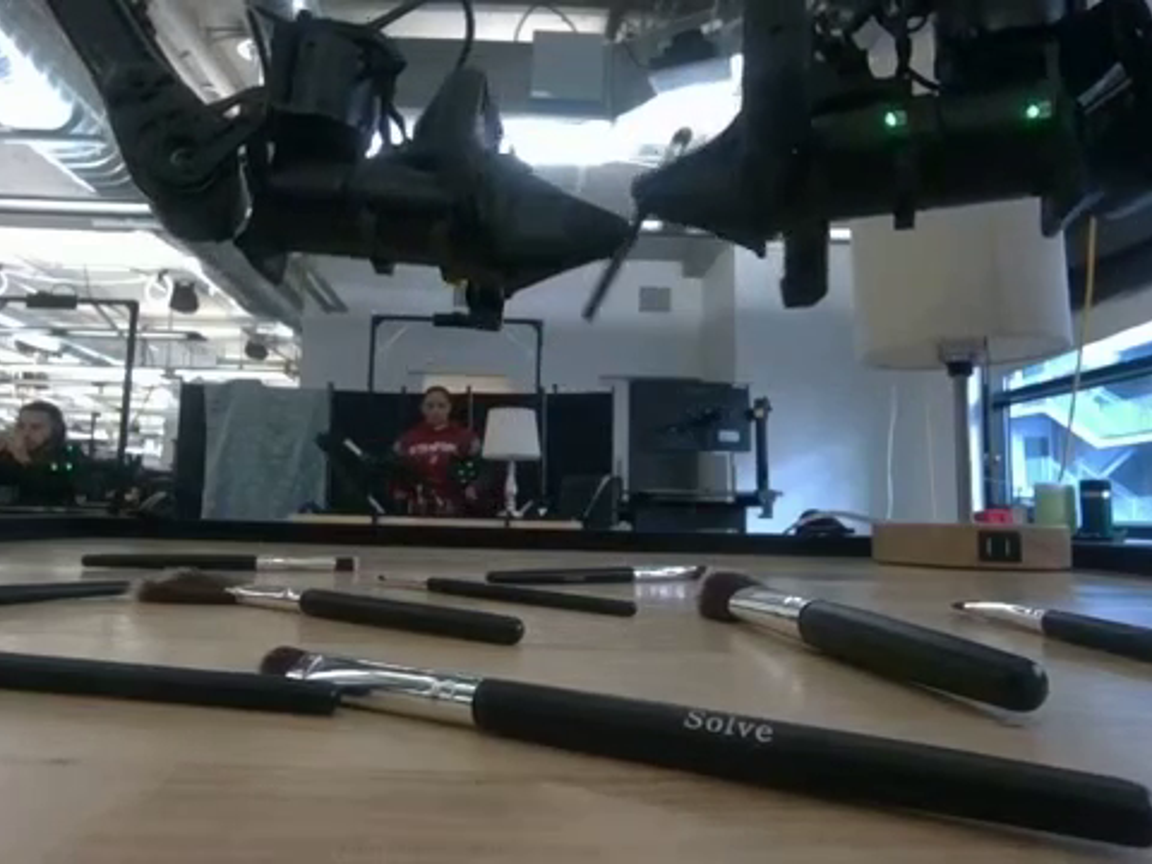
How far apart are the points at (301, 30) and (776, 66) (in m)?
0.274
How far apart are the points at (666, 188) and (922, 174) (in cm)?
12.7
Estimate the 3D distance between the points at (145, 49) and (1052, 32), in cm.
45.8
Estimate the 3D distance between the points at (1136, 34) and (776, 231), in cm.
17.3
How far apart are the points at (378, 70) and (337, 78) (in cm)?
3.0
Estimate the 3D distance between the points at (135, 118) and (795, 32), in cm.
33.1
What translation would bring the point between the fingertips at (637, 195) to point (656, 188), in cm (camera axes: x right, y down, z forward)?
0.8, 0.1, -1.8
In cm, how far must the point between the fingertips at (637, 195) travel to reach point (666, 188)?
2.6
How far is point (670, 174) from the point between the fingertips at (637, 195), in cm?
2.7
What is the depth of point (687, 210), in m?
0.444
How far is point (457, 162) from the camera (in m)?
0.356
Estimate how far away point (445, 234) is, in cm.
42.3
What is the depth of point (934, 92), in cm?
37.7
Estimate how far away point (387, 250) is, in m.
0.443
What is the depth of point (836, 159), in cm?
38.5
